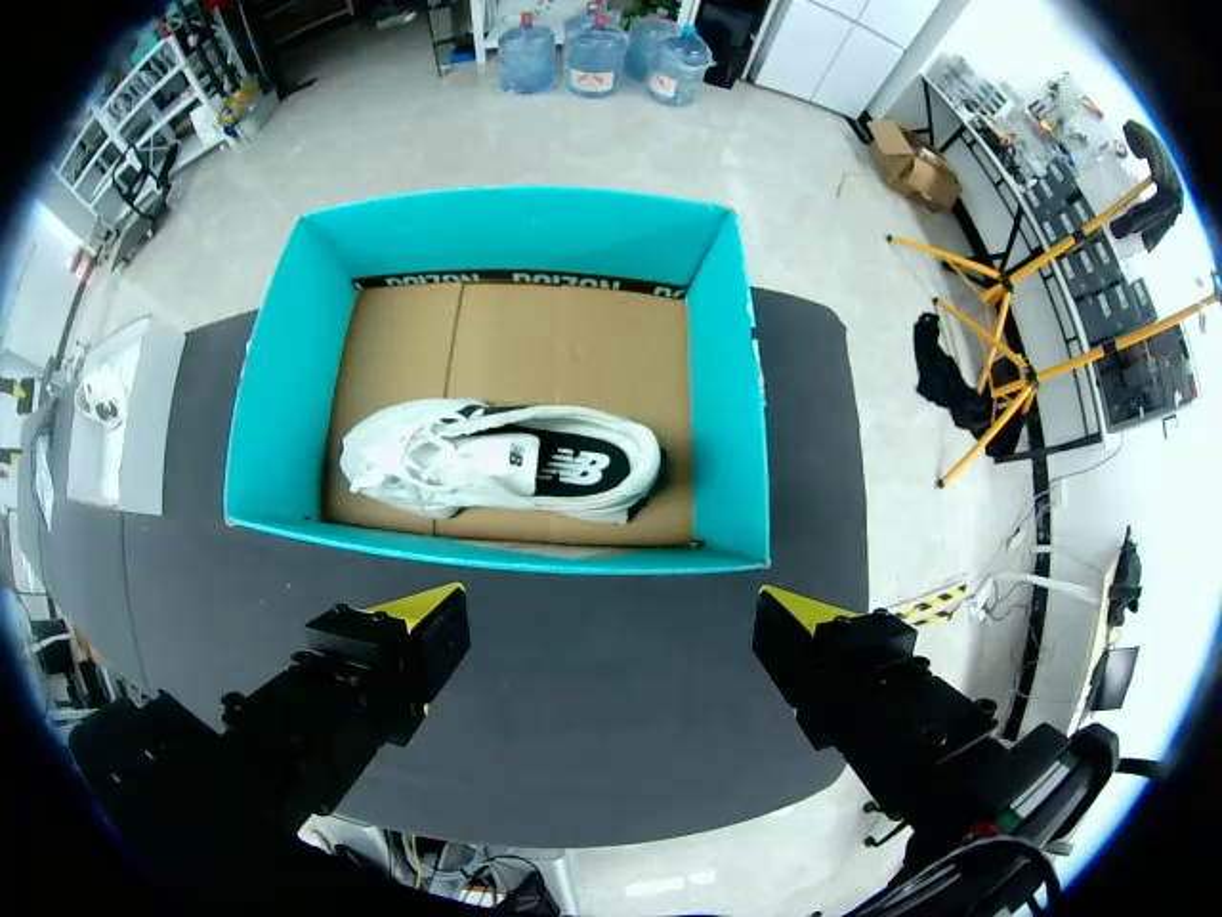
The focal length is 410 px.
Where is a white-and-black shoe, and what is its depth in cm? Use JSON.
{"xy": [503, 461], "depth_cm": 29.5}
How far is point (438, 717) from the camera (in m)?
0.33
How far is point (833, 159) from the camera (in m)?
1.60
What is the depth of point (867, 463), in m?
1.29
